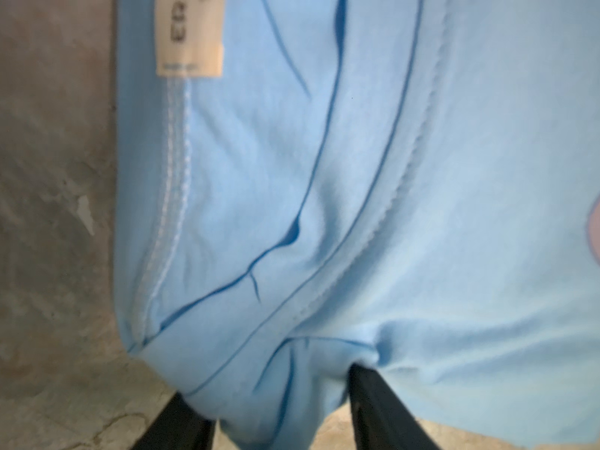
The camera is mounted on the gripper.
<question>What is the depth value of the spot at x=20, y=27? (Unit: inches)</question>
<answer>2.4</answer>
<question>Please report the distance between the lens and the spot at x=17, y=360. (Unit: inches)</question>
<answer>3.3</answer>
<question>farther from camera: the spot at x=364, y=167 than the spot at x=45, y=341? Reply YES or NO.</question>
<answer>NO.</answer>
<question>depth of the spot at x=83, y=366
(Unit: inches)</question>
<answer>3.4</answer>
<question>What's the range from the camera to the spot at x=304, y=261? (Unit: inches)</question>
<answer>2.7</answer>
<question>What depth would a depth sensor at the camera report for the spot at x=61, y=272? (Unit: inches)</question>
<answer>3.1</answer>
